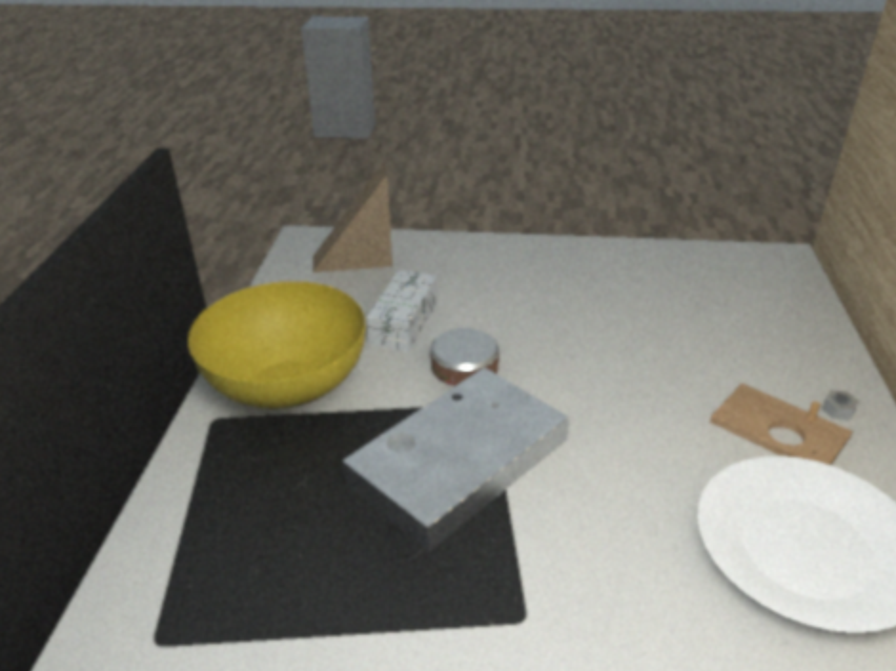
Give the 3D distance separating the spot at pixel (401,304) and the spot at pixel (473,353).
~13 cm
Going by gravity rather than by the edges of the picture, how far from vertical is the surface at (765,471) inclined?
~66 degrees
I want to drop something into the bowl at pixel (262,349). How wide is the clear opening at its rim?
~20 cm
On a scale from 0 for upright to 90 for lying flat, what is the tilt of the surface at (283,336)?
~49 degrees
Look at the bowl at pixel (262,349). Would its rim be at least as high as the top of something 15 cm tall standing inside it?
nope
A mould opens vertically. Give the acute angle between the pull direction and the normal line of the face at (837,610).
~23 degrees
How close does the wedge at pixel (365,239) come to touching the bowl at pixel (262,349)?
~17 cm
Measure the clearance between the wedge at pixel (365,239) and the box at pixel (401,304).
~9 cm
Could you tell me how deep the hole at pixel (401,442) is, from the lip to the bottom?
~1 cm
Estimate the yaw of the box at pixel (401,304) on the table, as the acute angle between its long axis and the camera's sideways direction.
~73 degrees
